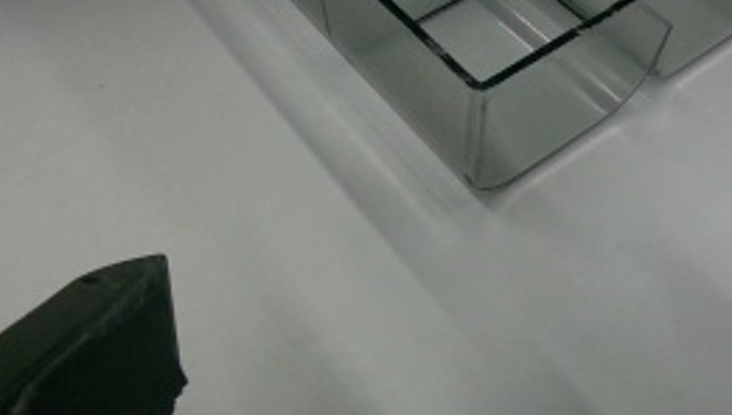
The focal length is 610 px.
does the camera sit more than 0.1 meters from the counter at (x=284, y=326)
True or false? True.
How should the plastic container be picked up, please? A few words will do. Gently, gripping one thin wall.
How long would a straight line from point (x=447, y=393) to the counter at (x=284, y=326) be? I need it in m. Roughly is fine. 0.04
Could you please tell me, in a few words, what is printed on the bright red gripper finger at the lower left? That finger is dark, not red.
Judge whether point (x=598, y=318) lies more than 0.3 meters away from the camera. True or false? False.
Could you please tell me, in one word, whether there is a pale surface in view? Yes
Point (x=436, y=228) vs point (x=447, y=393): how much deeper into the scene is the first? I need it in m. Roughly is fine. 0.02
